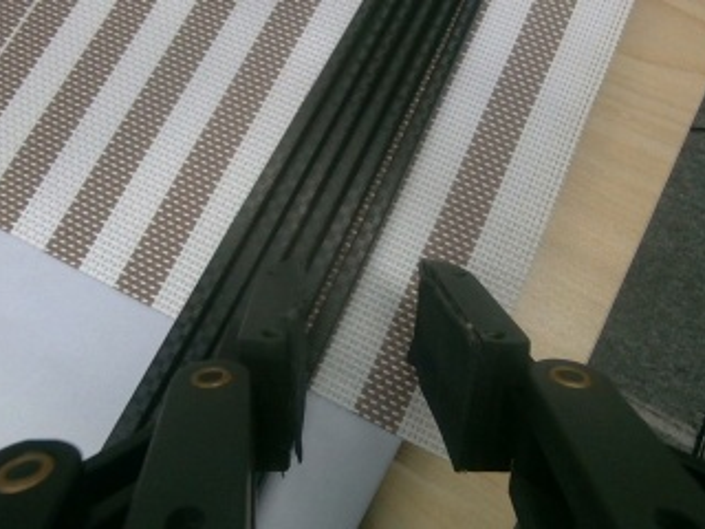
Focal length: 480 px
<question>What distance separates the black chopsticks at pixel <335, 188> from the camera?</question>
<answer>4.9 inches</answer>
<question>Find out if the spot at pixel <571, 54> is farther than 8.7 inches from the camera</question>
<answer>No</answer>
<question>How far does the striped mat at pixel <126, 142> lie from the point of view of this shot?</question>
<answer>5.1 inches</answer>
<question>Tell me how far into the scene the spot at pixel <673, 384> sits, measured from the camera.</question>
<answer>29.9 inches</answer>
